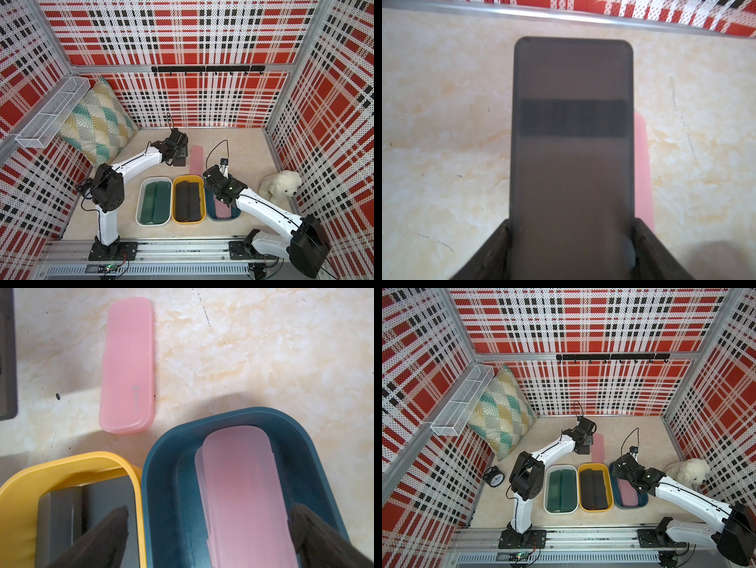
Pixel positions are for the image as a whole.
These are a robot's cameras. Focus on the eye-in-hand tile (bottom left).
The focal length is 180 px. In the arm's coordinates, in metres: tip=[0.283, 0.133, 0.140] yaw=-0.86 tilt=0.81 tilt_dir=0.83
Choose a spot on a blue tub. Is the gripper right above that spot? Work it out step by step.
Blue tub: pixel (163, 473)
Where the gripper would land: (222, 506)
Gap right in the picture: about -0.068 m
Gap up in the picture: about 0.032 m
Picture right, in the arm's axes = (cos(yaw), sin(yaw)) = (cos(-0.86), sin(-0.86)) = (0.652, -0.758)
Picture up, in the arm's axes = (-sin(yaw), cos(yaw)) = (0.758, 0.652)
Move = gap right * picture right + gap up * picture up = -0.068 * (0.652, -0.758) + 0.032 * (0.758, 0.652) = (-0.020, 0.072) m
Goal = tip + move = (0.283, 0.133) + (-0.020, 0.072) = (0.263, 0.205) m
Distance to move = sqrt((-0.020)^2 + 0.072^2) = 0.075 m
Lined up (within 0.02 m)? 0.075 >= 0.02, so no
